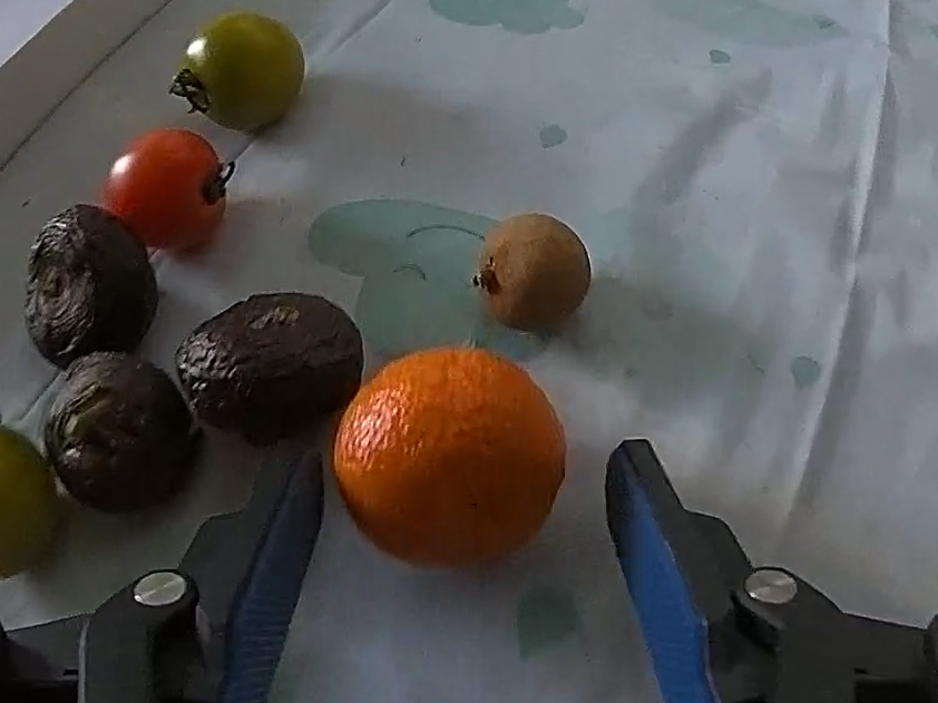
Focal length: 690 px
Is the smooth orange at pixel (451, 446)'s width under 80 mm? (Y/N) -> Y
Identify the one closer to the camera: the red tomato at pixel (166, 184) or the smooth orange at pixel (451, 446). -> the smooth orange
What depth would a depth sensor at the camera report for the green tomato at pixel (241, 74)? -> 175 mm
From the red tomato at pixel (166, 184), how far is the green tomato at pixel (241, 74)? -> 40 mm
